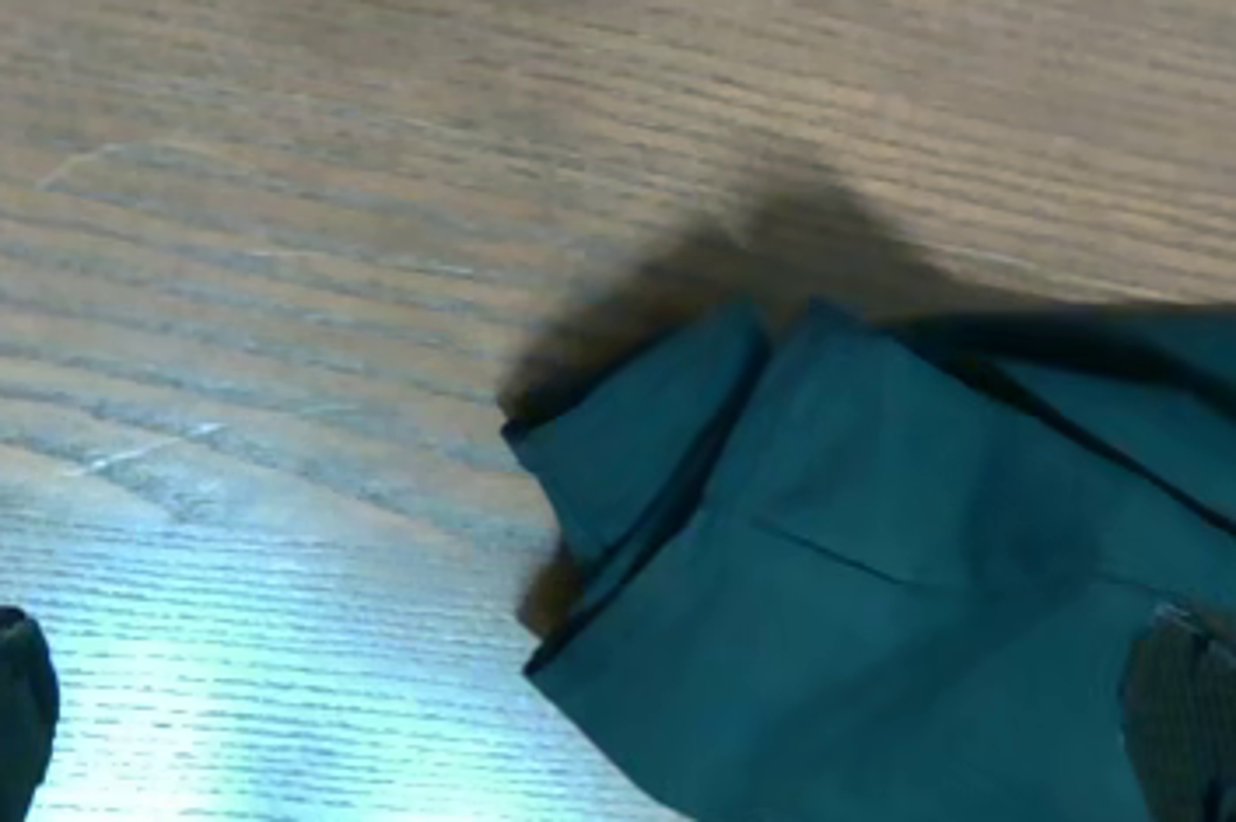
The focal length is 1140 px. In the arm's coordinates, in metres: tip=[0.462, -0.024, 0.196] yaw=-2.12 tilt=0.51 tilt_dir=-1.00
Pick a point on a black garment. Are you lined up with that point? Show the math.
Black garment: pixel (891, 519)
Spot straight below the gripper: (400, 393)
Error right in the image ≈ 0.126 m
Error up in the image ≈ -0.033 m
Image right, in the arm's axes = (cos(yaw), sin(yaw)) = (cos(-2.12), sin(-2.12)) = (-0.522, -0.853)
Image up, in the arm's axes = (-sin(yaw), cos(yaw)) = (0.853, -0.522)
Move = error right × image right + error up × image up = 0.126 × (-0.522, -0.853) + (-0.033) × (0.853, -0.522) = (-0.094, -0.090) m
Target = tip + move = (0.462, -0.024) + (-0.094, -0.090) = (0.368, -0.114) m
Distance to move = √((-0.094)² + (-0.090)²) = 0.130 m
Lined up (within 0.02 m)? 0.130 ≥ 0.02, so no
